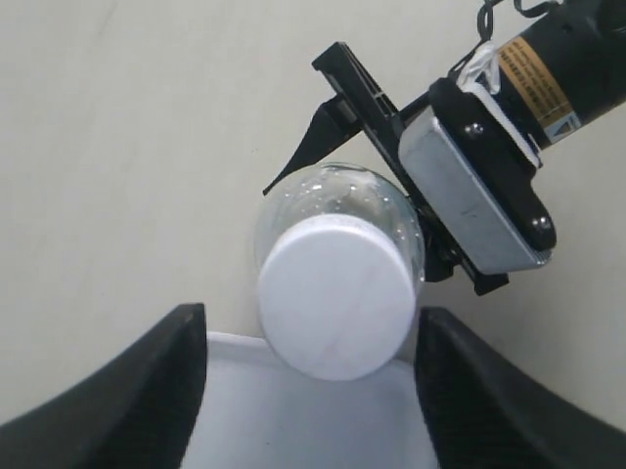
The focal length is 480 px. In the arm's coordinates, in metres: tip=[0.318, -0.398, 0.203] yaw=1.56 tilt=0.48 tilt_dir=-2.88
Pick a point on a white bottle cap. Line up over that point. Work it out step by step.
White bottle cap: at (335, 296)
Going straight down, the gripper lands at: (320, 337)
Gap right in the picture ≈ 0.004 m
Gap up in the picture ≈ 0.011 m
Picture right, in the arm's axes = (cos(yaw), sin(yaw)) = (cos(1.56), sin(1.56)) = (0.011, 1.000)
Picture up, in the arm's axes = (-sin(yaw), cos(yaw)) = (-1.000, 0.011)
Move = gap right × picture right + gap up × picture up = 0.004 × (0.011, 1.000) + 0.011 × (-1.000, 0.011) = (-0.011, 0.004) m
Goal = tip + move = (0.318, -0.398) + (-0.011, 0.004) = (0.307, -0.394) m
Distance to move = √((-0.011)² + 0.004²) = 0.012 m
Lined up already (within 0.02 m)? 0.012 < 0.02, so yes
